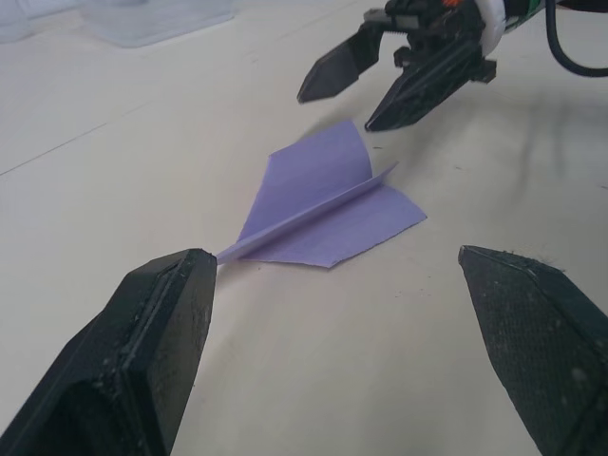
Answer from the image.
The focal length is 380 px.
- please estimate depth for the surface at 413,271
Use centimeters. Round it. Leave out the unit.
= 20
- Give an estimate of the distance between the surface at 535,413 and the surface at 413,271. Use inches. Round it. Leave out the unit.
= 5
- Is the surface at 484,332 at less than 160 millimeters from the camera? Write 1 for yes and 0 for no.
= 1
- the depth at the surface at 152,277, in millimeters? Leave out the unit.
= 72
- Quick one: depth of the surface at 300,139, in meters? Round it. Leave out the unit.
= 0.30
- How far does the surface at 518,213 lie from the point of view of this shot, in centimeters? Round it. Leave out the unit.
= 24
